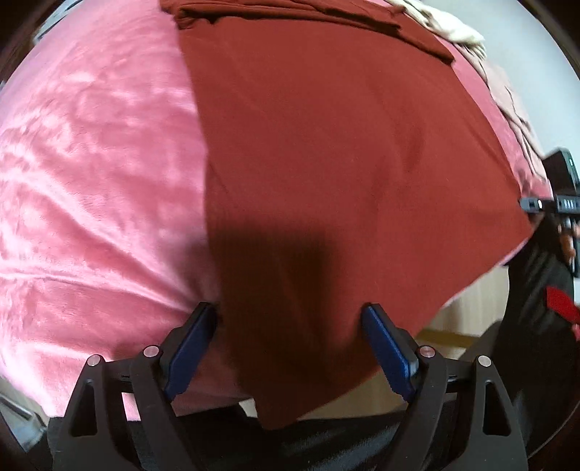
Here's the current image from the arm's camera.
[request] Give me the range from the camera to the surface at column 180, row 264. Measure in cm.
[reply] Roughly 9.7 cm.
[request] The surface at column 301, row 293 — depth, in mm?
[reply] Somewhere near 106 mm.
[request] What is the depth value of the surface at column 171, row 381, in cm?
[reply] Roughly 5.7 cm from the viewpoint.
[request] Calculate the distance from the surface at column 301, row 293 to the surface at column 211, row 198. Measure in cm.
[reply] roughly 6.5 cm
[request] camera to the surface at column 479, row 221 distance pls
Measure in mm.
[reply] The camera is 138 mm from the surface at column 479, row 221.
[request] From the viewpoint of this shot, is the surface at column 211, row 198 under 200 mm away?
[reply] Yes.
